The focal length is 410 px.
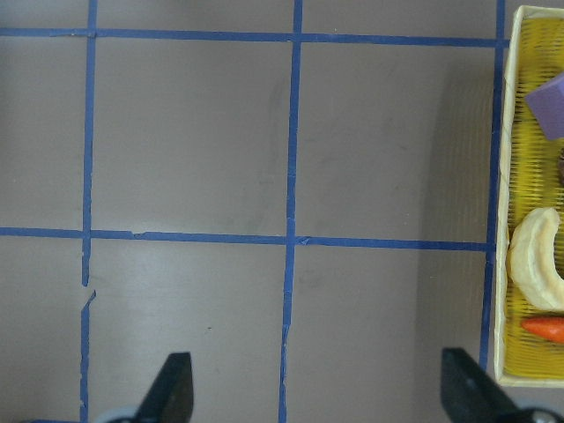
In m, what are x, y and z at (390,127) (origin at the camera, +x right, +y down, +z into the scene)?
(0.126, -0.100, 0.477)

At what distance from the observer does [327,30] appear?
473 mm

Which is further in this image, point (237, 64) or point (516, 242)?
point (237, 64)

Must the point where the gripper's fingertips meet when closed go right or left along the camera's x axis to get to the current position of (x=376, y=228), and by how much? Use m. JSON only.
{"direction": "right", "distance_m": 0.098}

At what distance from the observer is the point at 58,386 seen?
0.50 metres

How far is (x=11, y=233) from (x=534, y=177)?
621 mm

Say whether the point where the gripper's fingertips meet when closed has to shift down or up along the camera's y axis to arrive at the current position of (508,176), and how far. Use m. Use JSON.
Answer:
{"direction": "up", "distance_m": 0.095}

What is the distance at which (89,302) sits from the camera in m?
0.49

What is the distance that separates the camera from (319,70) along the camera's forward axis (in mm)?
476

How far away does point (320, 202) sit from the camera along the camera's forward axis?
0.48 meters

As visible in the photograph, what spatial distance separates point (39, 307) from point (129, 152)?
0.22 meters

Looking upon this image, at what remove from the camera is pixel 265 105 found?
1.570 feet

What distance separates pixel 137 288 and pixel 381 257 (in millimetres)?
293

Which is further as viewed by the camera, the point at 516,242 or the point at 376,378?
the point at 376,378

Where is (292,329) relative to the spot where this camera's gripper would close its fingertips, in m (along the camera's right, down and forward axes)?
(-0.002, 0.081, 0.329)

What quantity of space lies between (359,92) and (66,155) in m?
0.35

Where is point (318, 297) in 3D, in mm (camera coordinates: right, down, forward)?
(42, 100, 488)

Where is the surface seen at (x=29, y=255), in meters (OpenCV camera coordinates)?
(-0.305, 0.050, 0.491)

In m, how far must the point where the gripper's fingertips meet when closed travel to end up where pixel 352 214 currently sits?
0.34

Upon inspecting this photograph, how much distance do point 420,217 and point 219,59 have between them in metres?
0.30

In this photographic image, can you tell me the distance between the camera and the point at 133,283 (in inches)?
19.30

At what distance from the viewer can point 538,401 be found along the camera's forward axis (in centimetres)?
48.9

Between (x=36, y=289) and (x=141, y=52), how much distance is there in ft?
1.02

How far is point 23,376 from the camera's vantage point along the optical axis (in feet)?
1.63
